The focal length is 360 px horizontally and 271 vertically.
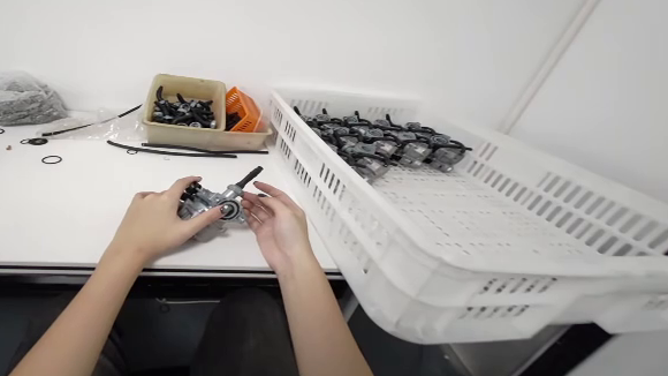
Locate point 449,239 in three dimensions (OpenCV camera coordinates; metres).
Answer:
(0.154, 0.085, 0.626)

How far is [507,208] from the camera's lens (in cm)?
78.4

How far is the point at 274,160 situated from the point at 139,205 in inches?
13.44

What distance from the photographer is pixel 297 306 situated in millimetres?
419

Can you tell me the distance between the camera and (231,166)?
25.19 inches

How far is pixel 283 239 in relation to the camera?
1.435ft

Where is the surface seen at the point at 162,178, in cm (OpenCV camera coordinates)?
(-27.6, -1.3, 55.0)

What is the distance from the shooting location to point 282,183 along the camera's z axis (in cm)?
63.9

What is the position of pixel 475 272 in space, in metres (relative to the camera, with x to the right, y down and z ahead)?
(0.107, 0.084, 0.375)

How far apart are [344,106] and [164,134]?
18.07 inches

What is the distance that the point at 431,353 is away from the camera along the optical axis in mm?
1433

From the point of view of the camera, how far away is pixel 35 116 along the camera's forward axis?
1.779ft

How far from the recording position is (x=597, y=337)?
0.789 m

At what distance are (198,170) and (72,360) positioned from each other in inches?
14.43

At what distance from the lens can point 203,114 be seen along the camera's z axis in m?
0.665

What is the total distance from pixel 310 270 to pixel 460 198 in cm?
43.4

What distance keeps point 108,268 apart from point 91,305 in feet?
0.143
